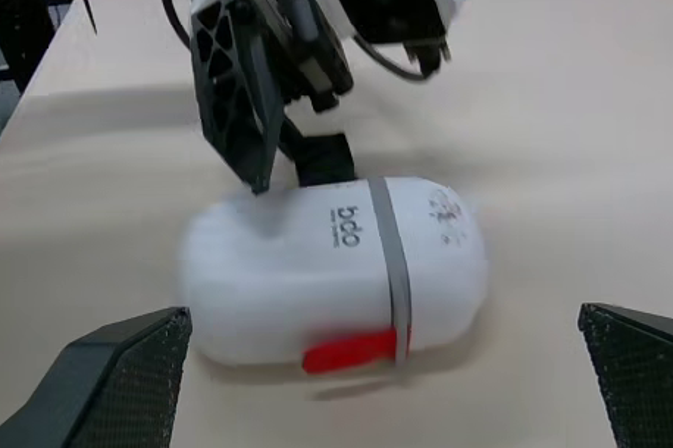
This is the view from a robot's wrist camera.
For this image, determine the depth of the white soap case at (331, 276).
Approximately 19 cm
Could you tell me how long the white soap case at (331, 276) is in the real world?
Approximately 11 cm
